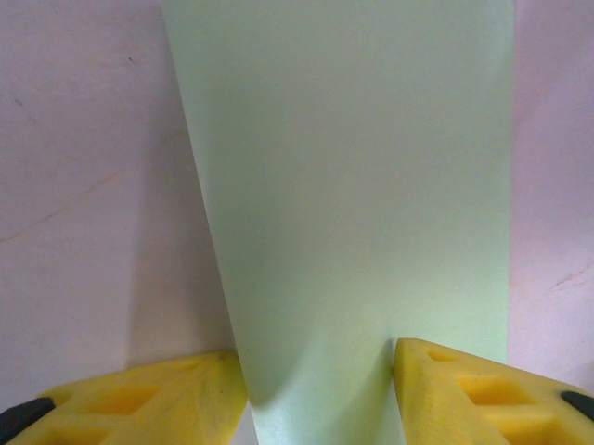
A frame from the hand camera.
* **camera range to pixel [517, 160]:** 10.6 centimeters.
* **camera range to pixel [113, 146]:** 7.0 centimeters.
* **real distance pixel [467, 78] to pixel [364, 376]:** 8.1 centimeters.
